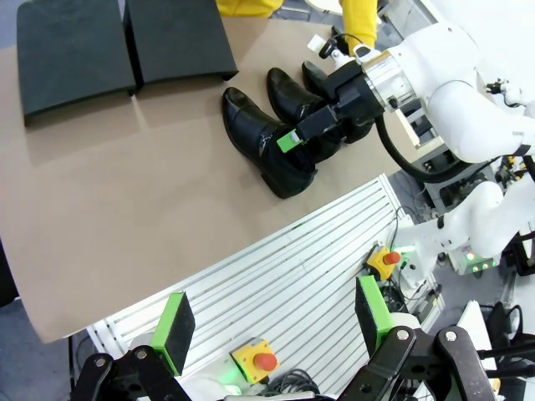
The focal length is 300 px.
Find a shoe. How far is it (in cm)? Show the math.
Pixel: (288, 173)
Endpoints: (246, 156), (284, 123)
Span in the image = √((284 - 246)² + (156 - 123)²) = 50 px
True span ≈ 10.1 cm
Distance from the camera = focal length × true span / span in the image = 300 × 10.1 / 50 = 60.6 cm
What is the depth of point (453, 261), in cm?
255.5
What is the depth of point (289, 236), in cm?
78.7
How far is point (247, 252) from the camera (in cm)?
71.6
